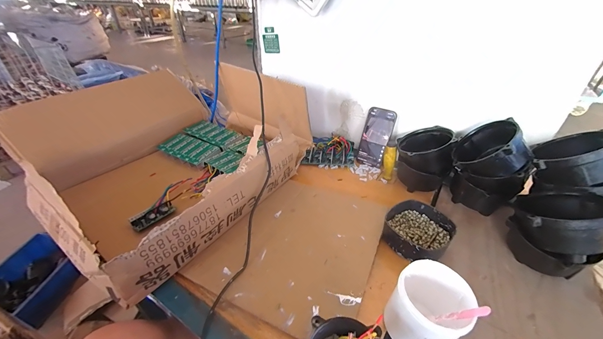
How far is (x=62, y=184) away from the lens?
0.590 m

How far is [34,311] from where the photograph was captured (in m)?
1.083

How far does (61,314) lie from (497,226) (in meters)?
1.721

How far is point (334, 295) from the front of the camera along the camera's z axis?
0.436 meters

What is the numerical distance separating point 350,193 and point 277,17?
1.842ft

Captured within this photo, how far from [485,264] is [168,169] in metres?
0.735

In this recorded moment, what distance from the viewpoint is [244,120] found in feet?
2.911

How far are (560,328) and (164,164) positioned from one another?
33.44 inches

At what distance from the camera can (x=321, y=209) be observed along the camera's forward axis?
1.994 ft

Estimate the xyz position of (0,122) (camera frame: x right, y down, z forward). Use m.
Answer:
(-0.646, -0.100, 0.559)

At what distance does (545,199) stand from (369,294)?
0.406 metres

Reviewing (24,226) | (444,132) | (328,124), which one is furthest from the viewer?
(24,226)

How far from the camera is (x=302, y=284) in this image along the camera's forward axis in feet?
1.481

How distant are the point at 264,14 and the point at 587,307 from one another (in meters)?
0.976

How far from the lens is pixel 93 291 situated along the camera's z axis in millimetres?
1245

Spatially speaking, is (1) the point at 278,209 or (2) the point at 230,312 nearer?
(2) the point at 230,312

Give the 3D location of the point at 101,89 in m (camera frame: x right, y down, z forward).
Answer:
(-0.534, -0.212, 0.695)

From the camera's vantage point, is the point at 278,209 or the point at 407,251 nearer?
the point at 407,251

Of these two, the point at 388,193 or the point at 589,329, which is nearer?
the point at 589,329

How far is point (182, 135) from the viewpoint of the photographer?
2.466 feet

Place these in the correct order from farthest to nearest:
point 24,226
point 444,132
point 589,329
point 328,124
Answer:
point 24,226, point 328,124, point 444,132, point 589,329

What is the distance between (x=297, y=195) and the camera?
0.651 meters

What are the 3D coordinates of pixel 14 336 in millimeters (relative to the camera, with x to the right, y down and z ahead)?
(-440, 256, 400)
